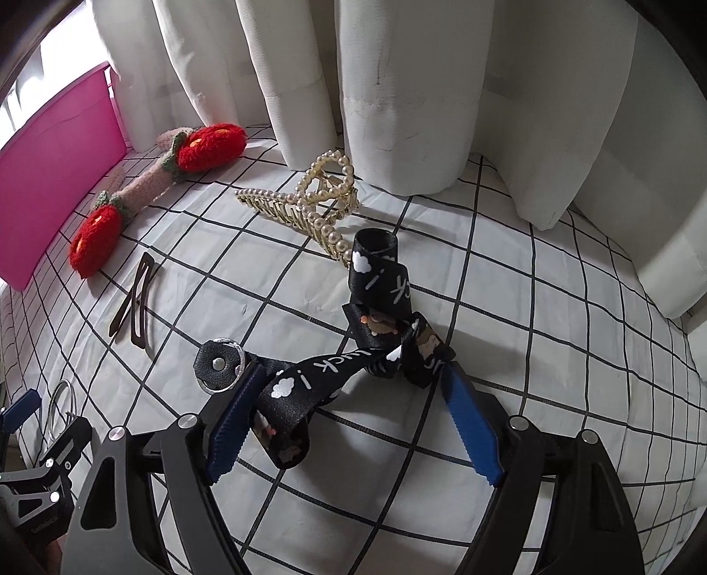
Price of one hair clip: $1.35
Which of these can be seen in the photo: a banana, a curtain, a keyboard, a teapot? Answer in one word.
Curtain

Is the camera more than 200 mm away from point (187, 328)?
No

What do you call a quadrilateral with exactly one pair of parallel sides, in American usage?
A trapezoid

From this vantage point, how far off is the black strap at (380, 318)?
106 mm

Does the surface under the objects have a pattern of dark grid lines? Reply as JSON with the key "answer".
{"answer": "yes"}

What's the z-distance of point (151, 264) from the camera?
152 mm

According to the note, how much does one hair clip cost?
One hair clip costs $1.35.

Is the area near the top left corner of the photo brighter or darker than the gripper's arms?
The top left corner is much brighter than the gripper's arms.

